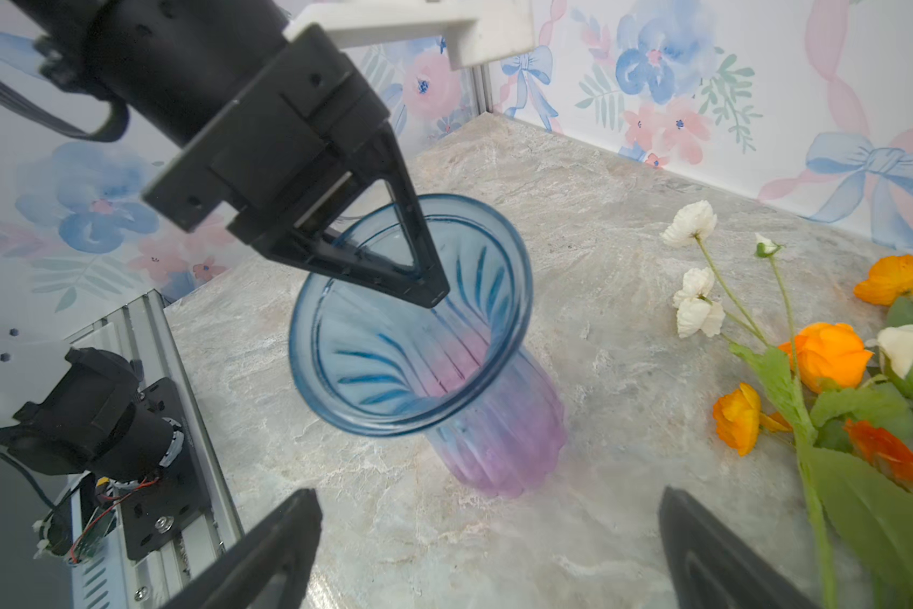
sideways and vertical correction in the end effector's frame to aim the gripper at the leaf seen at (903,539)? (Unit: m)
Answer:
right by 0.26; down by 0.14
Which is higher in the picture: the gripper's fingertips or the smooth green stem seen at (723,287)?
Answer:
the smooth green stem seen at (723,287)
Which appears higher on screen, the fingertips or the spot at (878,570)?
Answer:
the fingertips
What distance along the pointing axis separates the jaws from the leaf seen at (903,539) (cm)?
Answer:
7
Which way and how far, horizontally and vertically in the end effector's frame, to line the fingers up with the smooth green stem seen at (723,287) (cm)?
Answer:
right by 28; down by 9
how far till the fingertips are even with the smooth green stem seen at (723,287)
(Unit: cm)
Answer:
33
